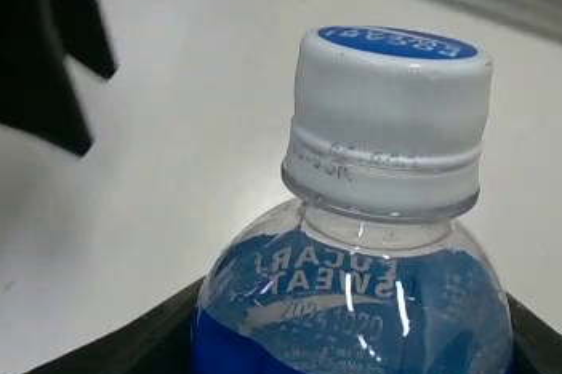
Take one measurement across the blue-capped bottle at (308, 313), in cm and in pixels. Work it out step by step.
Actual size: about 5.4 cm
Edge pixels: (198, 312), (507, 317)
Size in pixels = sqrt((507 - 198)^2 + (317 - 312)^2) = 309 px
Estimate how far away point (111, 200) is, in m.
0.51
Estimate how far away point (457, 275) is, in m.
0.11
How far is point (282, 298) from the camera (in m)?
0.10
